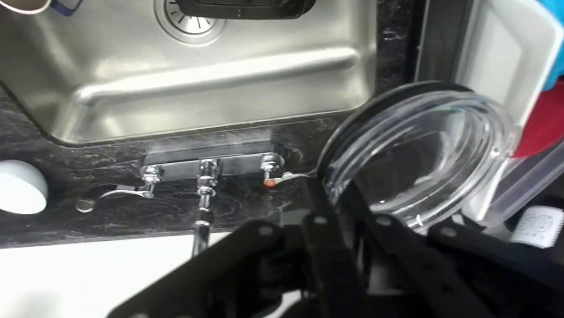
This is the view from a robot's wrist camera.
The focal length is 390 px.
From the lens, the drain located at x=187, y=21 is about 63.1 cm away.
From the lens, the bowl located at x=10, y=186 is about 70.4 cm away.
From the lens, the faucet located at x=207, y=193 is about 64.7 cm away.
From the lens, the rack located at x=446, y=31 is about 39.8 cm away.
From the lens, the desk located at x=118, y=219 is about 79.4 cm away.
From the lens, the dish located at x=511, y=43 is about 26.7 cm away.
